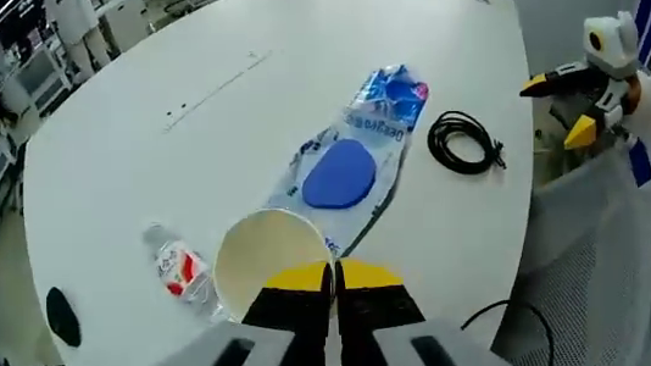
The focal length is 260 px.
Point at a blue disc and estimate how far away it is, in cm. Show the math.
Position in the image: (343, 172)
Edges: (320, 160), (361, 201)
Size in the image = √((361 − 320)² + (201 − 160)²) = 58 px
True size ≈ 7.4 cm
Distance = focal length × true size ÷ size in the image = 260 × 7.4 ÷ 58 = 33.2 cm
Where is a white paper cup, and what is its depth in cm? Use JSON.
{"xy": [265, 250], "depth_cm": 12.9}
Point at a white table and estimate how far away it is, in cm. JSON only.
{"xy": [179, 53], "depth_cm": 58.6}
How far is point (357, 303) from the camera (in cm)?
7.7
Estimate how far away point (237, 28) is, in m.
0.66
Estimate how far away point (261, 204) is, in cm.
30.4
